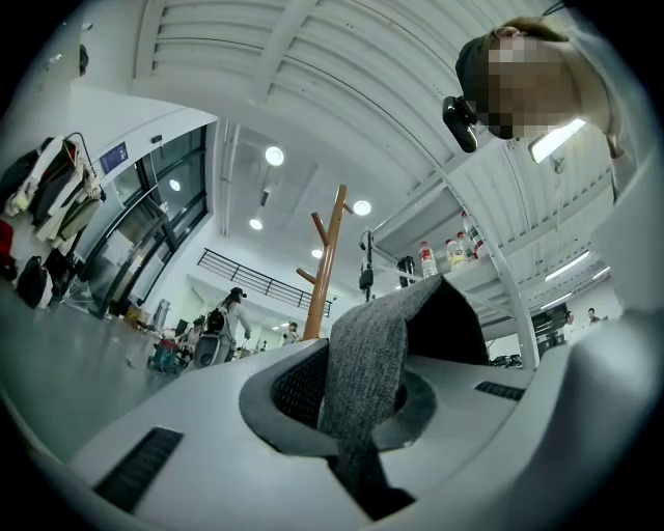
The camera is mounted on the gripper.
What depth does the camera see the point at (468, 189) at in m? 1.37m or so.
Which is farther out, the point at (295, 259) or the point at (209, 266)? The point at (295, 259) is further.
For this photo, is the point at (296, 161) or the point at (287, 224) closer to the camera? The point at (296, 161), by the look of it.
